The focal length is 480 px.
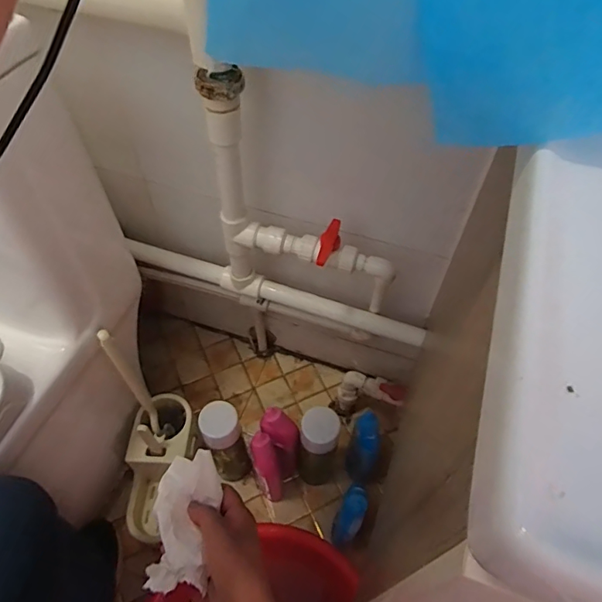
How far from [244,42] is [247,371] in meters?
0.874

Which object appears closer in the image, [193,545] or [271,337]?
[193,545]

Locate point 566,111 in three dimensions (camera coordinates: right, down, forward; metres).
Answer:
(0.128, -0.091, 0.231)

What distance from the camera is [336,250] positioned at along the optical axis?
2.246ft

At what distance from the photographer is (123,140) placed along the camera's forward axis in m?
0.753

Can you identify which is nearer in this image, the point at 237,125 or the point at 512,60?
the point at 512,60

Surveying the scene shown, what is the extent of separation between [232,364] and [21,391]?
51.9 centimetres

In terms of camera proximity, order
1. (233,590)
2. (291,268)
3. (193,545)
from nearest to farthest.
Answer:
(233,590)
(193,545)
(291,268)

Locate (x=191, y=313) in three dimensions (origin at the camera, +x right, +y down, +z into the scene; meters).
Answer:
(-0.255, 0.030, 1.123)

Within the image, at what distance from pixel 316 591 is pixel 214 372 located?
0.474 metres

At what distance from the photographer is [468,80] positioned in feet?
0.765

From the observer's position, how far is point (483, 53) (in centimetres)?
22.0

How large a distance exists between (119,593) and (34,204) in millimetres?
660

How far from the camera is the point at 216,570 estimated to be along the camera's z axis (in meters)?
0.408

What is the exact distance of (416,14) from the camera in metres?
0.219

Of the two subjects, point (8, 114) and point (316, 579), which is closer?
point (8, 114)

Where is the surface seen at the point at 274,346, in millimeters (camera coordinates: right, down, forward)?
(-61, 103, 1093)

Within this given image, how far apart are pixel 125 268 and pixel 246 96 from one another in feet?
1.021

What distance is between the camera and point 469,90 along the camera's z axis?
237mm

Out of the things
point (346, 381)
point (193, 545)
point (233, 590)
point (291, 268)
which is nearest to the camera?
point (233, 590)

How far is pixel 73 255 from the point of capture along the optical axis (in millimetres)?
632

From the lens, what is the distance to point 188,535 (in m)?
0.447

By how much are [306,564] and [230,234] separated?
570 millimetres
